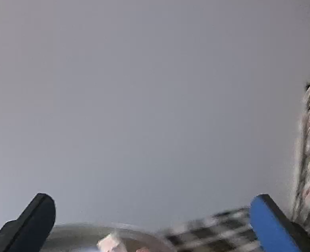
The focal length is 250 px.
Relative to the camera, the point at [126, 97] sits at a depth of 45.3 centimeters.
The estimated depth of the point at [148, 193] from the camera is 45.8 centimeters.
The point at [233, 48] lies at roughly 53.2 centimeters from the camera.
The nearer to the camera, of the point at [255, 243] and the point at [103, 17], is the point at [255, 243].
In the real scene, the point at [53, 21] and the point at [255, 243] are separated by 54.3 centimeters, point to point.
